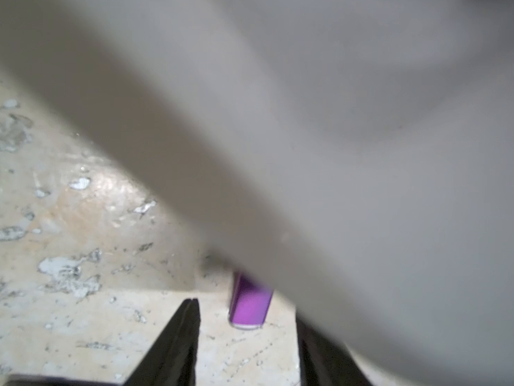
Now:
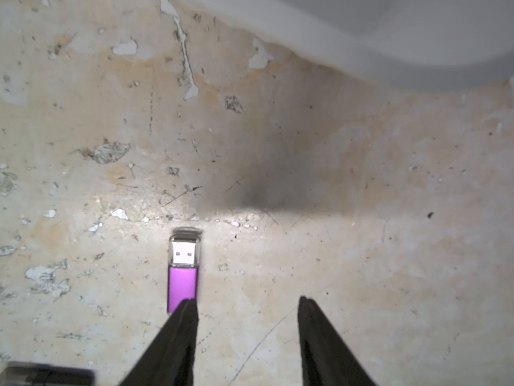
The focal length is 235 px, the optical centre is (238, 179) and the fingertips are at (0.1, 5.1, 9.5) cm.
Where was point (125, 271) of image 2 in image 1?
[178, 267]
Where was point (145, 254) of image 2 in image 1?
[207, 246]
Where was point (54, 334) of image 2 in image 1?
[74, 343]
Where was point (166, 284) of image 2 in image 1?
[230, 286]
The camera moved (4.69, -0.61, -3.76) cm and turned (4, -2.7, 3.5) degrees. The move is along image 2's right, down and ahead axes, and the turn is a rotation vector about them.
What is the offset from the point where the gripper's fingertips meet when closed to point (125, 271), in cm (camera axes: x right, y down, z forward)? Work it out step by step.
Match in image 1: (178, 267)
Lens distortion: small
With the camera's turn undone = (178, 267) rotated by (-4, 2.7, -3.5) degrees = (194, 288)
Shift in x = 194 - 125 = 69 px
Pixels from centre = 194 - 238 = -44 px
Depth = (focal length × move right - pixels from centre × move ahead) / shift = (235 × 4.69 - (-44) × (-3.76)) / 69 = (1102.15 - 165.44) / 69 = 936.71 / 69 = 13.6 cm
Right of the camera ≈ -6.6 cm
Down from the camera ≈ 4.9 cm
From the fingertips = (right, down, depth) - fingertips = (-6.6, 4.9, 13.6) - (0.1, 5.1, 9.5) = (-6.7, -0.2, 4.1) cm
Would the fingertips close on that exact spot? no
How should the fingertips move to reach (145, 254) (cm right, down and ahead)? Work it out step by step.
Match in image 1: (207, 246)
Lens distortion: small
With the camera's turn undone = (207, 246) rotated by (-4, 2.7, -3.5) degrees = (222, 265)
Shift in x = 222 - 145 = 77 px
Pixels from centre = 222 - 238 = -16 px
Depth = (focal length × move right - pixels from centre × move ahead) / shift = (235 × 4.69 - (-16) × (-3.76)) / 77 = (1102.15 - 60.16) / 77 = 1041.99 / 77 = 13.5 cm
Right of the camera ≈ -5.4 cm
Down from the camera ≈ 4.0 cm
From the fingertips = (right, down, depth) - fingertips = (-5.4, 4.0, 13.5) - (0.1, 5.1, 9.5) = (-5.5, -1.1, 4.0) cm
Would the fingertips close on that exact spot? no
